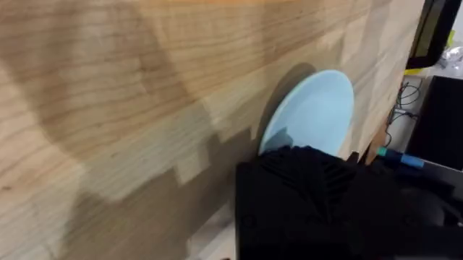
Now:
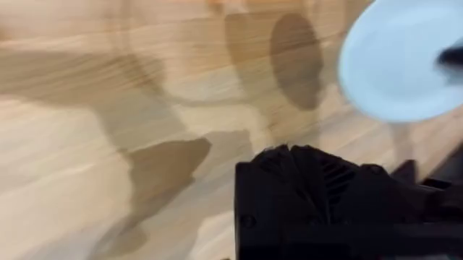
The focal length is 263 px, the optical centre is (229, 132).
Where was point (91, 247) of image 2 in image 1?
out of view
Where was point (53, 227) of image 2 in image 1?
out of view
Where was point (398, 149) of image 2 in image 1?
[350, 144]
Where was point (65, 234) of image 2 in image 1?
out of view
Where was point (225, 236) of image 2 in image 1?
out of view
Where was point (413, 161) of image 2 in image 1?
[357, 151]
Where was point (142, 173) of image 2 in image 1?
out of view
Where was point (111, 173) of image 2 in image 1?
out of view
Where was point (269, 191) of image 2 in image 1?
on the gripper
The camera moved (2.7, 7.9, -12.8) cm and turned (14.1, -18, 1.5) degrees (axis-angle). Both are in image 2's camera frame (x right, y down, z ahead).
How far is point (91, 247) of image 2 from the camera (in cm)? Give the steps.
Match in image 1: out of view, so can't triangulate
Depth ≈ 20.2 cm
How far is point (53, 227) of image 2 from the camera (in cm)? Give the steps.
Match in image 1: out of view, so can't triangulate
Depth ≈ 18.6 cm
